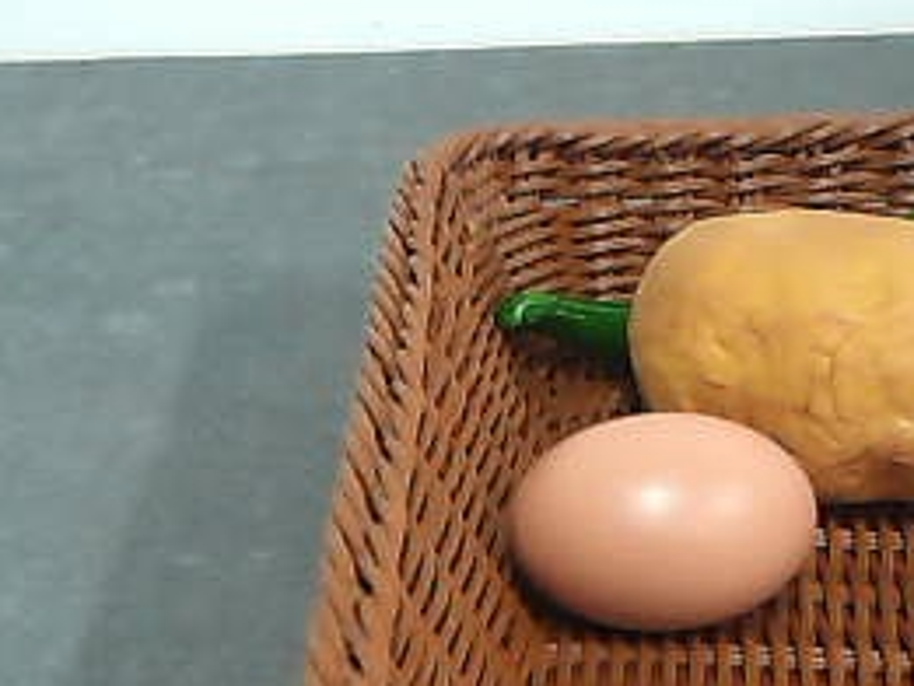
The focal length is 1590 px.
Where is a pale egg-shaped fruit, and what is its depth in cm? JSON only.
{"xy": [660, 519], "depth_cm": 29.9}
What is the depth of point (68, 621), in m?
0.353
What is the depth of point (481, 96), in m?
0.649
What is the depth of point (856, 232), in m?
0.336
